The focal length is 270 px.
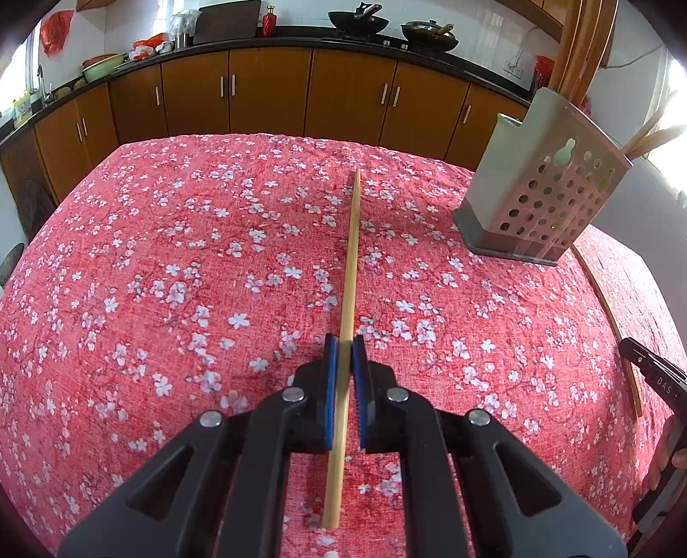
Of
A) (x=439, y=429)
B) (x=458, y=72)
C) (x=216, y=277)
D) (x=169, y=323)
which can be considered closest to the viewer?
(x=439, y=429)

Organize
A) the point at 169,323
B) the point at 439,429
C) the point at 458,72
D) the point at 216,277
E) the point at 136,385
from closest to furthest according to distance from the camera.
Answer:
the point at 439,429 < the point at 136,385 < the point at 169,323 < the point at 216,277 < the point at 458,72

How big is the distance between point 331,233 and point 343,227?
1.1 cm

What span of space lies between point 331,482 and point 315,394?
0.05 metres

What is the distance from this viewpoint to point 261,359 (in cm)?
11.7

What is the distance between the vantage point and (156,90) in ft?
2.63

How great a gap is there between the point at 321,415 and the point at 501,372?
0.12 metres

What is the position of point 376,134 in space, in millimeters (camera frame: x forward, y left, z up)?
(1151, -161, 700)

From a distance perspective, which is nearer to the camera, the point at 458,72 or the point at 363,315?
the point at 363,315

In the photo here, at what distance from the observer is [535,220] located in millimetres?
166

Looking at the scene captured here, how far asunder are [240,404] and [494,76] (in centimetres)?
212.1

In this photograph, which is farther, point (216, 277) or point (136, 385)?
point (216, 277)

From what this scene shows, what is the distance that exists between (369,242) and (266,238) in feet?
0.23

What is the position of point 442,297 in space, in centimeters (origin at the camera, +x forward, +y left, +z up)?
(15.9, -6.2, -1.1)

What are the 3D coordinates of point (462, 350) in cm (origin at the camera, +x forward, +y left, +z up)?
(13.6, -6.7, -4.1)

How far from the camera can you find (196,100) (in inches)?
35.66

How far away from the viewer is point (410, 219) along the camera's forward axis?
0.672 ft

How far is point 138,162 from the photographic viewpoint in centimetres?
21.6

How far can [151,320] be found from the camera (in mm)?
116

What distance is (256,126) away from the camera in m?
1.07

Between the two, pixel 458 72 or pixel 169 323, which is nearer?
pixel 169 323

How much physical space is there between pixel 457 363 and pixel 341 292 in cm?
7.7

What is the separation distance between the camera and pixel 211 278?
5.52 inches
